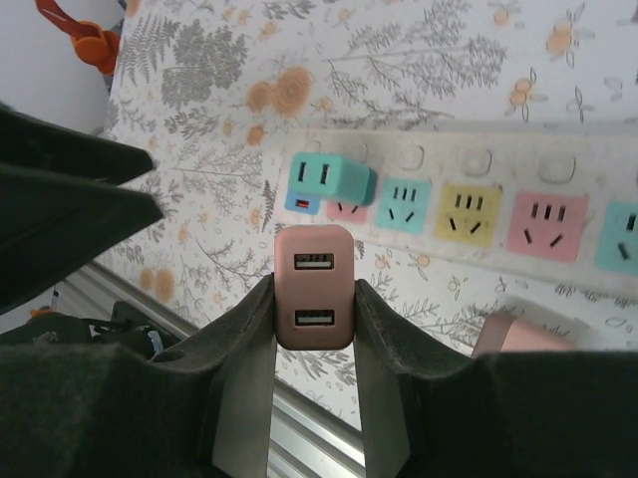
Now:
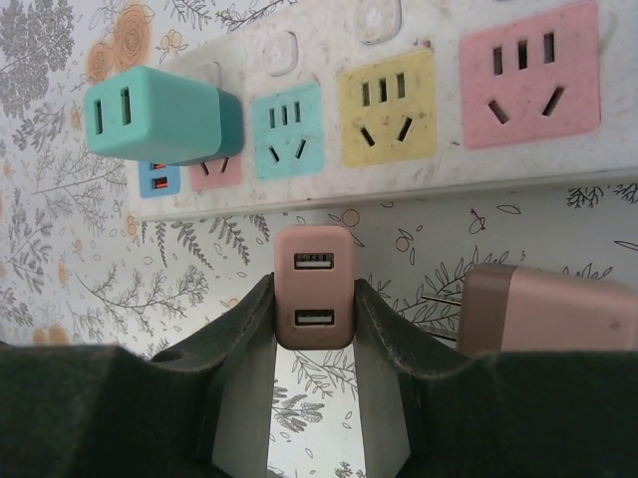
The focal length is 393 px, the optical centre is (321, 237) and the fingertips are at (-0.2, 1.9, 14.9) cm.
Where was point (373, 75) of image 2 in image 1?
[465, 192]
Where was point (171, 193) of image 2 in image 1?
[310, 213]
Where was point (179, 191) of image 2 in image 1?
[317, 214]
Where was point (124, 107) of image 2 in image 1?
[321, 173]
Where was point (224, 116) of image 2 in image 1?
[369, 185]
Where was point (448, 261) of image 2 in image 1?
[478, 303]
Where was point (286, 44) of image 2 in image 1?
[417, 154]
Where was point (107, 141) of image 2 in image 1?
[304, 187]
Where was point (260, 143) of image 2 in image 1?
[383, 204]
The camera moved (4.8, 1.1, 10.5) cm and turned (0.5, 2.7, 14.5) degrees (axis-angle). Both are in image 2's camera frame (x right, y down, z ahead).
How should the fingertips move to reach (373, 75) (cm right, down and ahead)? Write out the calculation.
In image 1: (465, 192)
Lens distortion: small
With the camera's turn undone = (465, 192) rotated by (-0.5, -2.7, -14.5) degrees = (429, 164)
Parallax in y = 164 - 75 = 89 px
Pixels from centre = 164 - 237 = -73 px
Depth = (focal length · move down - pixels from centre · move ahead) / parallax = (393 · 1.1 - (-73) · 10.5) / 89 = (432.3 - (-766.5)) / 89 = 1198.8 / 89 = 13.5 cm
Right of the camera = (x - centre x) · depth / focal length = (373 - 321) · 13.5 / 393 = 1.8 cm
Down from the camera = (y - centre y) · depth / focal length = (75 - 237) · 13.5 / 393 = -5.6 cm
Offset = (right, down, depth) - fingertips = (1.8, -5.6, 13.5) - (-0.2, 1.9, 14.9) = (2.0, -7.5, -1.4) cm
Between the fingers? no
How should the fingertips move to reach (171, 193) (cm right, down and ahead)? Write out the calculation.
In image 1: (310, 213)
Lens distortion: small
With the camera's turn undone = (310, 213) rotated by (-0.5, -2.7, -14.5) degrees = (286, 222)
Parallax in x = 286 - 171 = 115 px
Pixels from centre = 286 - 321 = -35 px
Depth = (focal length · move right - pixels from centre · move ahead) / parallax = (393 · 4.8 - (-35) · 10.5) / 115 = (1886.4 - (-367.5)) / 115 = 2253.9 / 115 = 19.6 cm
Right of the camera = (x - centre x) · depth / focal length = (171 - 321) · 19.6 / 393 = -7.5 cm
Down from the camera = (y - centre y) · depth / focal length = (193 - 237) · 19.6 / 393 = -2.2 cm
Offset = (right, down, depth) - fingertips = (-7.5, -2.2, 19.6) - (-0.2, 1.9, 14.9) = (-7.3, -4.1, 4.7) cm
Between the fingers? no
